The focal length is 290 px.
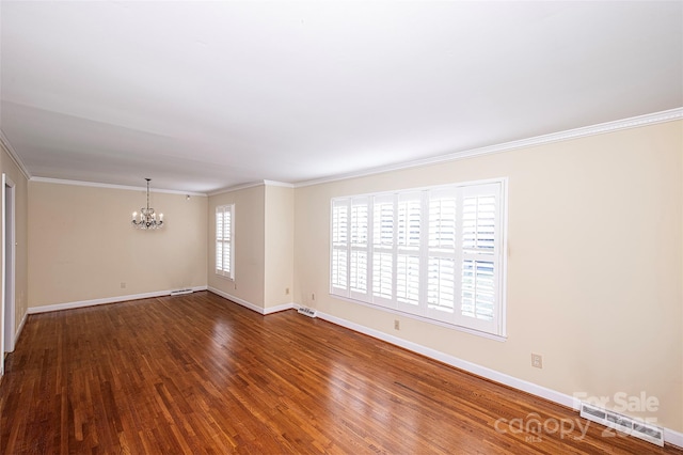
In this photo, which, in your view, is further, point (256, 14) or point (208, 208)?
point (208, 208)

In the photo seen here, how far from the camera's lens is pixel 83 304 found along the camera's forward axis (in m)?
5.85

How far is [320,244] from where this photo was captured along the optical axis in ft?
17.4

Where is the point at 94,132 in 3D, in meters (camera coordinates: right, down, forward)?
(-2.34, -0.89, 2.77)

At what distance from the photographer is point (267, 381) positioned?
311 cm

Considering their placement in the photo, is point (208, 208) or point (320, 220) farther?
point (208, 208)

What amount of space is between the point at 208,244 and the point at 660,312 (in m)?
7.91

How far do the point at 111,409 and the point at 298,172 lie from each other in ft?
11.5

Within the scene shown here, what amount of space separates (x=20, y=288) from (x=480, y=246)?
6583 mm

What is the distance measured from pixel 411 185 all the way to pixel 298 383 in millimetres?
2747

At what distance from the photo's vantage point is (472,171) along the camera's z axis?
3.34 metres

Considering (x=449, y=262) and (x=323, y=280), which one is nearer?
(x=449, y=262)

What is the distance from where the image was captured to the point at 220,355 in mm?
3756

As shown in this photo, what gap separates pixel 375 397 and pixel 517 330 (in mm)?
1607

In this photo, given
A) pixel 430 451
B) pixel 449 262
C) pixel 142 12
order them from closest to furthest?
pixel 142 12 < pixel 430 451 < pixel 449 262

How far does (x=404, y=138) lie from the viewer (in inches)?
113

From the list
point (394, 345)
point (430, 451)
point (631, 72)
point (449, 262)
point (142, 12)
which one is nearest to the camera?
point (142, 12)

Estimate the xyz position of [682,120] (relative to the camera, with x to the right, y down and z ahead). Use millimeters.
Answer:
(2572, -809, 2205)

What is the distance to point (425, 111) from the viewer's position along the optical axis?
87.2 inches

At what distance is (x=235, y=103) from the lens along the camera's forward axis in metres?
2.08

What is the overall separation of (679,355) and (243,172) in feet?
16.9

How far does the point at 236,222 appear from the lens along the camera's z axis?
20.8ft

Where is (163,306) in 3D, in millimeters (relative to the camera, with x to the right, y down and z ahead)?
(-3649, 1611, 6004)
